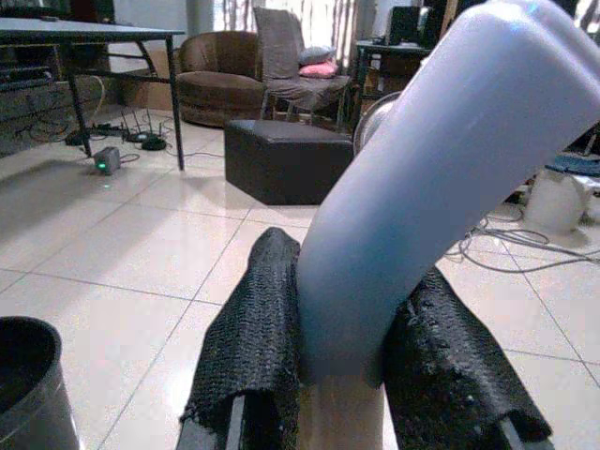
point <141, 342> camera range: 35.6 in
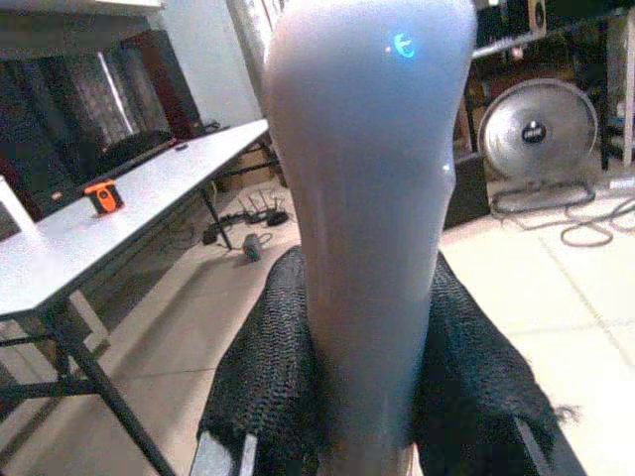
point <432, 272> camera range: 2.3 in
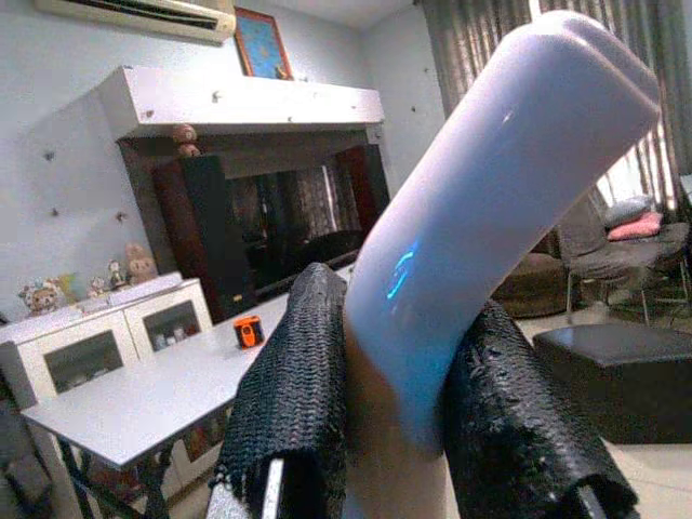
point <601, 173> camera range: 2.7 in
